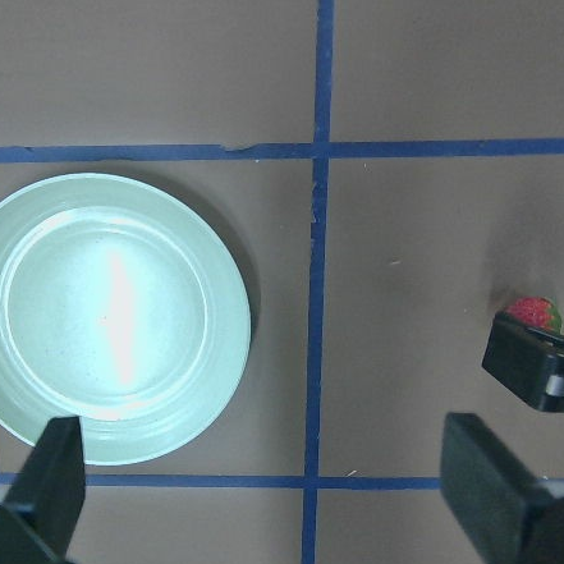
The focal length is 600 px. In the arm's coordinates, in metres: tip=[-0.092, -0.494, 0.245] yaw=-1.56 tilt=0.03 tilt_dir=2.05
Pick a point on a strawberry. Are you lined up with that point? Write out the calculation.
Strawberry: at (533, 311)
Going straight down, the gripper lands at: (255, 259)
Error right in the image: about 0.175 m
Error up in the image: about -0.031 m
Image right, in the arm's axes = (cos(yaw), sin(yaw)) = (cos(-1.56), sin(-1.56)) = (0.011, -1.000)
Image up, in the arm's axes = (-sin(yaw), cos(yaw)) = (1.000, 0.011)
Move = error right * image right + error up * image up = 0.175 * (0.011, -1.000) + (-0.031) * (1.000, 0.011) = (-0.029, -0.175) m
Goal = tip + move = (-0.092, -0.494) + (-0.029, -0.175) = (-0.121, -0.669) m
Distance to move = sqrt((-0.029)^2 + (-0.175)^2) = 0.177 m
Lined up (within 0.02 m)? 0.177 >= 0.02, so no
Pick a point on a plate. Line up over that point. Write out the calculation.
Plate: at (99, 301)
Going straight down, the gripper lands at: (255, 259)
Error right in the image: about -0.106 m
Error up in the image: about -0.026 m
Image right, in the arm's axes = (cos(yaw), sin(yaw)) = (cos(-1.56), sin(-1.56)) = (0.011, -1.000)
Image up, in the arm's axes = (-sin(yaw), cos(yaw)) = (1.000, 0.011)
Move = error right * image right + error up * image up = -0.106 * (0.011, -1.000) + (-0.026) * (1.000, 0.011) = (-0.027, 0.106) m
Goal = tip + move = (-0.092, -0.494) + (-0.027, 0.106) = (-0.119, -0.388) m
Distance to move = sqrt((-0.027)^2 + 0.106^2) = 0.109 m
Already lined up (within 0.02 m)? 0.109 >= 0.02, so no
